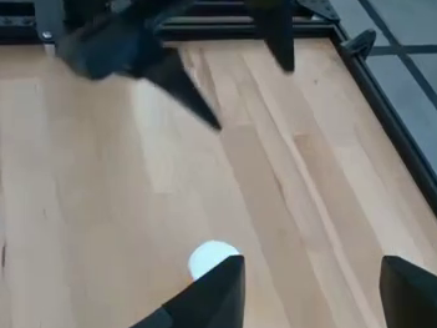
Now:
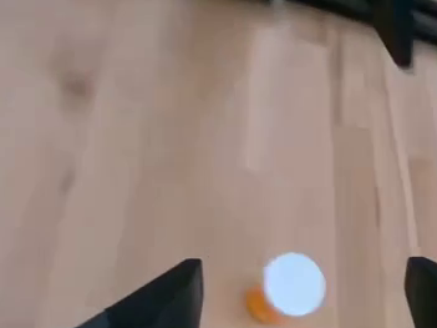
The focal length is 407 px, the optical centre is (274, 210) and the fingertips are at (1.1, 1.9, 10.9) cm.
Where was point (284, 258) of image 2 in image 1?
[202, 247]
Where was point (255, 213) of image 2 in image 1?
[173, 222]
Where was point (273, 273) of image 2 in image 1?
[195, 261]
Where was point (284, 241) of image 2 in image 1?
[202, 234]
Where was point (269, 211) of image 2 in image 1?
[184, 216]
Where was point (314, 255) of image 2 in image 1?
[227, 237]
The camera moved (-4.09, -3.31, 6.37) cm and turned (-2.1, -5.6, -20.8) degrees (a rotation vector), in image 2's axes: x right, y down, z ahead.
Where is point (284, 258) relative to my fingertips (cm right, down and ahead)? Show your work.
Match in image 1: (202, 247)
Lens distortion: small
With the camera's turn undone = (202, 247) rotated by (2.1, 5.6, 20.8) degrees = (236, 211)
Parallax in x = 236 - 284 = -48 px
Pixels from centre = 236 - 274 = -38 px
Depth = (focal length * move right - pixels from centre * move ahead) / parallax = (407 * (-4.09) - (-38) * 6.37) / (-48) = (-1664.63 - (-242.06)) / (-48) = -1422.57 / (-48) = 29.6 cm
Right of the camera = (x - centre x) * depth / focal length = (284 - 274) * 29.6 / 407 = 0.7 cm
Down from the camera = (y - centre y) * depth / focal length = (258 - 210) * 29.6 / 407 = 3.5 cm
From the fingertips = (right, down, depth) - fingertips = (0.7, 3.5, 29.6) - (1.1, 1.9, 10.9) = (-0.4, 1.6, 18.7) cm
Is that point where the fingertips would close? no
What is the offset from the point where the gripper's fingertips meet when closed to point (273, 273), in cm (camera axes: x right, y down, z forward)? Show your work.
Match in image 1: (195, 261)
Lens distortion: small
With the camera's turn undone = (195, 261) rotated by (2.1, 5.6, 20.8) degrees = (225, 222)
Parallax in y = 222 - 273 = -51 px
Pixels from centre = 222 - 210 = 12 px
Depth = (focal length * move down - pixels from centre * move ahead) / parallax = (407 * (-3.31) - 12 * 6.37) / (-51) = (-1347.17 - 76.44) / (-51) = -1423.61 / (-51) = 27.9 cm
Right of the camera = (x - centre x) * depth / focal length = (273 - 274) * 27.9 / 407 = -0.1 cm
Down from the camera = (y - centre y) * depth / focal length = (273 - 210) * 27.9 / 407 = 4.3 cm
From the fingertips = (right, down, depth) - fingertips = (-0.1, 4.3, 27.9) - (1.1, 1.9, 10.9) = (-1.2, 2.4, 17.0) cm
Is that point where the fingertips would close? no
